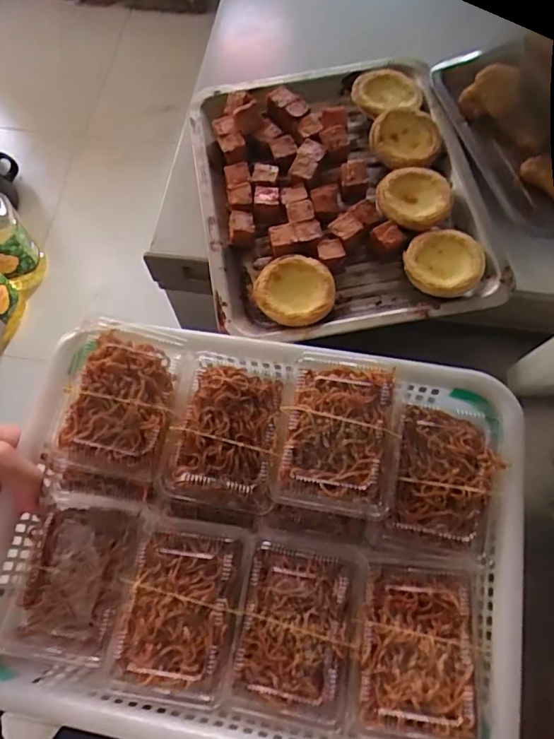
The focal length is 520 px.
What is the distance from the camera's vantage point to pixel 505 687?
1.114ft

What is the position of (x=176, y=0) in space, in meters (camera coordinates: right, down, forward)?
(-0.439, -1.610, 2.285)

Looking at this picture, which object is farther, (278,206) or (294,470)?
(278,206)

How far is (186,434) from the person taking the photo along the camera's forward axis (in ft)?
1.286

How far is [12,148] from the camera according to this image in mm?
1975

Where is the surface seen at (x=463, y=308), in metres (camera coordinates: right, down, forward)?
(0.167, -0.055, 0.469)

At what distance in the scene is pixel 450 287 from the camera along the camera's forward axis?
0.468m

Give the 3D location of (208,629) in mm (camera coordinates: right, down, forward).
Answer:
(-49, 183, 370)

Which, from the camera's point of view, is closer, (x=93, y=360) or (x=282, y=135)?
(x=93, y=360)

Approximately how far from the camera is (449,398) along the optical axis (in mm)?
422

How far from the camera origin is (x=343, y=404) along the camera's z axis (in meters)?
0.395

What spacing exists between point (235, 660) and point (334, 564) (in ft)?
0.313

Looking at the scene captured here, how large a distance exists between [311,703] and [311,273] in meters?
0.337

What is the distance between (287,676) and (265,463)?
14.6 centimetres

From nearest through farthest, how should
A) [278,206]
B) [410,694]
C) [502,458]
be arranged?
[410,694]
[502,458]
[278,206]

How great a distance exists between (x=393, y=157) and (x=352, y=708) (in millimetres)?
481

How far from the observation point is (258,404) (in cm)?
41.8

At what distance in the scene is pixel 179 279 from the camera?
22.22 inches

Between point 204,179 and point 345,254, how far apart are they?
6.66 inches

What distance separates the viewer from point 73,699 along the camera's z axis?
349mm

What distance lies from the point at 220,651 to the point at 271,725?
0.187ft

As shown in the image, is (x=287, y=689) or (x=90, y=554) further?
(x=90, y=554)

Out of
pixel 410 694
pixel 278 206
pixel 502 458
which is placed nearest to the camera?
pixel 410 694
